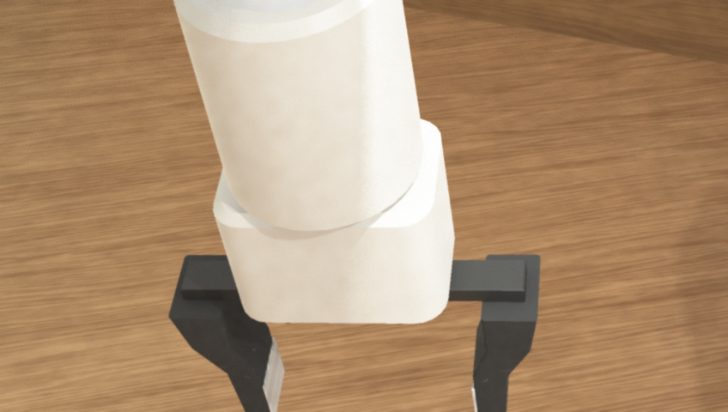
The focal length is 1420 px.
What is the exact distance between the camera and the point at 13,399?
7.120 ft

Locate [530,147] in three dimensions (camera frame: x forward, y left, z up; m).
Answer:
(2.925, -0.345, 0.121)

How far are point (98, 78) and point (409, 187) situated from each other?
2982mm

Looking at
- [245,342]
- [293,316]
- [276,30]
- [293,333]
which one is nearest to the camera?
[276,30]

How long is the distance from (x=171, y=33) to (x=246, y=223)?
10.537 ft

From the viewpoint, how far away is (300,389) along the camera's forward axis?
2181 mm

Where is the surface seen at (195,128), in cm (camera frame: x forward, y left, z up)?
(303.6, 36.1, 16.6)

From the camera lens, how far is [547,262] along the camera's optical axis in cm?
250.9

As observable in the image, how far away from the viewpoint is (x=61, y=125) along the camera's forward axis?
305.9 cm

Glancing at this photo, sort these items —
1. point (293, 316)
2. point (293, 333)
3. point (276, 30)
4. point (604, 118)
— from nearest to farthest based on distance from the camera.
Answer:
point (276, 30) < point (293, 316) < point (293, 333) < point (604, 118)

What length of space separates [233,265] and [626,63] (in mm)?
2997

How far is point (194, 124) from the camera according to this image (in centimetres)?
305.5

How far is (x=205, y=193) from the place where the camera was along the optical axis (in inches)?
108.90

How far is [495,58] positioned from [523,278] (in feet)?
9.73

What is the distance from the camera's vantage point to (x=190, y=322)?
0.44 metres

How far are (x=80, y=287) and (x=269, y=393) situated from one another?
2.04m

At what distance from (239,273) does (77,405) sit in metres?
1.81

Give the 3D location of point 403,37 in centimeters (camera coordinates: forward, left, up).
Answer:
(36.0, -1.0, 4.3)

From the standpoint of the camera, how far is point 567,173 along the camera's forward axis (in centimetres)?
281.4

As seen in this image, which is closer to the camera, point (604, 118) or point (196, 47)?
point (196, 47)

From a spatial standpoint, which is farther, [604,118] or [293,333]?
[604,118]

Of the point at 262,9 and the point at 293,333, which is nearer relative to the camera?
the point at 262,9

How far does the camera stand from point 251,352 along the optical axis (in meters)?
0.46
